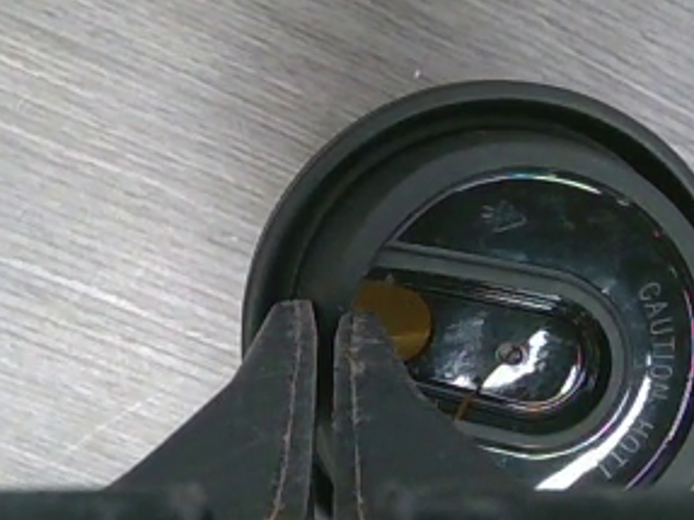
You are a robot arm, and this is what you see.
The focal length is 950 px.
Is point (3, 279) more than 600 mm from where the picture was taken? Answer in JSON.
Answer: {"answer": false}
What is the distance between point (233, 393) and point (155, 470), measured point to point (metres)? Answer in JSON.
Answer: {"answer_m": 0.022}
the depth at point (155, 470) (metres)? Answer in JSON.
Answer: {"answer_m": 0.086}
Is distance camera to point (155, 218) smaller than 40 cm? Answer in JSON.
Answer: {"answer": true}
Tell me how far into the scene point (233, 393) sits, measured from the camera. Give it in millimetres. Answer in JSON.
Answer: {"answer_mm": 106}
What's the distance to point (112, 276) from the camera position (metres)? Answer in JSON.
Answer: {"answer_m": 0.273}
